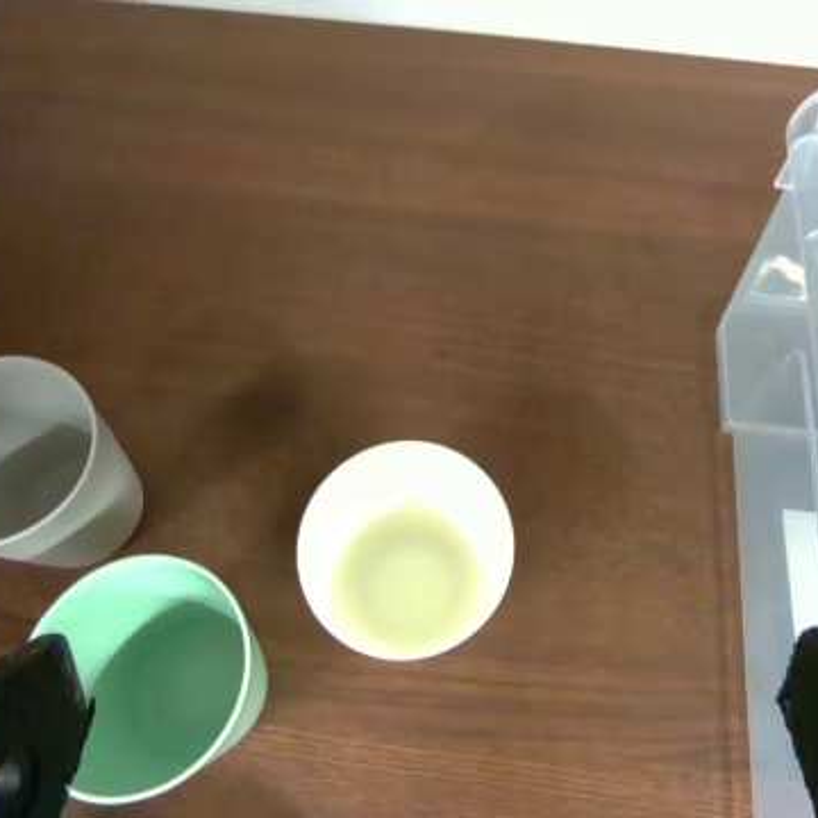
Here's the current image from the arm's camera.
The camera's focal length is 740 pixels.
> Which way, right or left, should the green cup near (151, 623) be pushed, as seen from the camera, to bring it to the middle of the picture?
Right.
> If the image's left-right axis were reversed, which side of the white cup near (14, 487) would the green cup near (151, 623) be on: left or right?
Left.
